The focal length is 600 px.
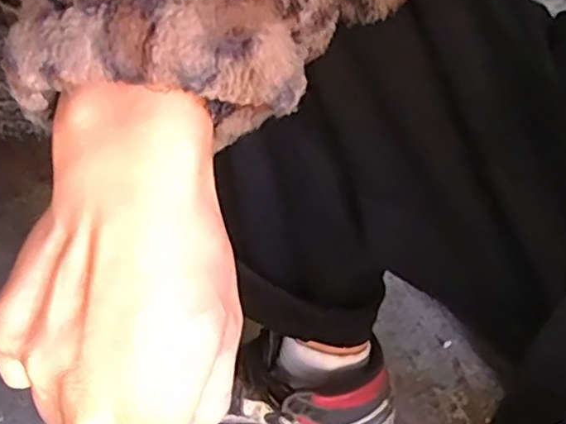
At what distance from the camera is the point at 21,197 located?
0.872 m

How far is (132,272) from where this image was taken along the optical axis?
0.645 ft

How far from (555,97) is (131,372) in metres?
0.286

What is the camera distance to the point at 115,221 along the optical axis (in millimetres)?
197

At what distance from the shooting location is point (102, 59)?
0.182 metres

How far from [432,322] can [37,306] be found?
25.79 inches

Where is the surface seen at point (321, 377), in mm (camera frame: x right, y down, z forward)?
(32, 154, 549)

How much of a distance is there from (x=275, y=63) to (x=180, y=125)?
0.126ft

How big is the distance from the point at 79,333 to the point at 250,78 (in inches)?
3.97

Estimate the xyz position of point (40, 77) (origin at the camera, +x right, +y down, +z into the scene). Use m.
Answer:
(-0.080, -0.044, 0.193)

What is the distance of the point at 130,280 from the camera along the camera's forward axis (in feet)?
0.642

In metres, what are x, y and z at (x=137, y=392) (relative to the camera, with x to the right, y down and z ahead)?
(-0.049, 0.060, 0.189)

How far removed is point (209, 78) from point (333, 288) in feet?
1.097

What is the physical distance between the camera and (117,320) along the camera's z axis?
19.1cm

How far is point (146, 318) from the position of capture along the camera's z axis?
0.639ft

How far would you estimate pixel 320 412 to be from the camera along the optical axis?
0.543m

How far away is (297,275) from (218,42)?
0.315 metres

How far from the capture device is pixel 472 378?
731 millimetres
